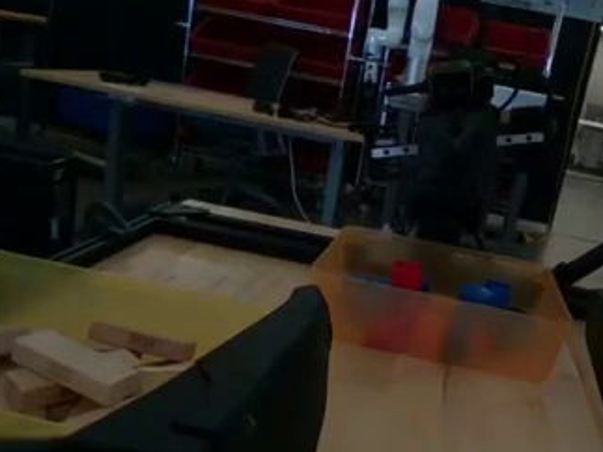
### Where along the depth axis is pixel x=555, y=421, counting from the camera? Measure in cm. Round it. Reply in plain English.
From the lens, pixel x=555, y=421 is about 49 cm away.

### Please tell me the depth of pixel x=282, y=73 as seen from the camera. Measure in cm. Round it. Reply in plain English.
Pixel x=282, y=73 appears at a camera distance of 371 cm.

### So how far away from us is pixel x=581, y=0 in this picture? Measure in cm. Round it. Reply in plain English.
In this image, the depth of pixel x=581, y=0 is roughly 453 cm.

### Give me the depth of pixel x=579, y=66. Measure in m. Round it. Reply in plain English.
Pixel x=579, y=66 has a depth from the camera of 4.07 m.

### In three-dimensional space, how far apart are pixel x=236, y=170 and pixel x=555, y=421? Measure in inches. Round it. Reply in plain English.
Measured in 3D, the distance from pixel x=236, y=170 to pixel x=555, y=421 is 141 in.

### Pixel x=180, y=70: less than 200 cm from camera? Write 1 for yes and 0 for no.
0

